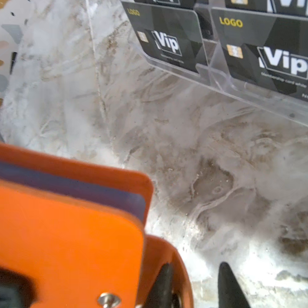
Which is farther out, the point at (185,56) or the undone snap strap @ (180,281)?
point at (185,56)

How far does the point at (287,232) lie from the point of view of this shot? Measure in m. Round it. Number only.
0.12

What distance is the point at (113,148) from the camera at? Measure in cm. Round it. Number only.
25

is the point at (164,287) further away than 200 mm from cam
nope

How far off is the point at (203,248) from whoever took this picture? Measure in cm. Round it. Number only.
16

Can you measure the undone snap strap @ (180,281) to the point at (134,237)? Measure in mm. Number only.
52

